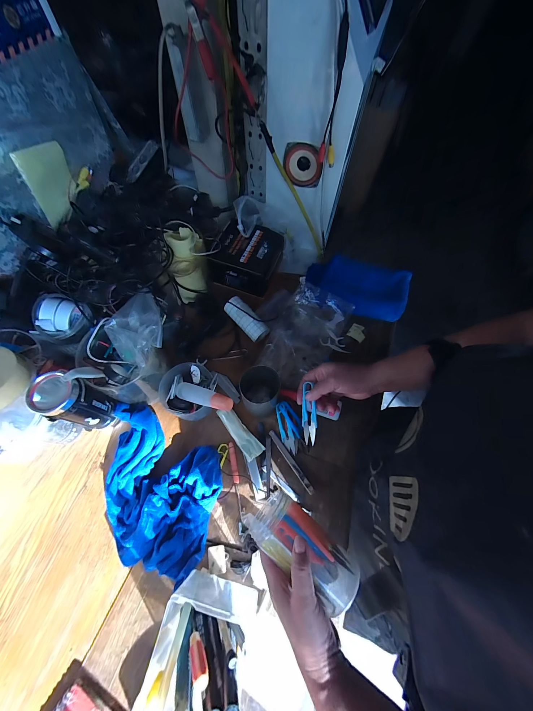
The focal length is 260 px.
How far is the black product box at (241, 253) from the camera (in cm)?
60.7
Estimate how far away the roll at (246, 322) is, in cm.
55.4
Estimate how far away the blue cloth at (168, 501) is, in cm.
43.3
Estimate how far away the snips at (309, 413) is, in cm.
41.2
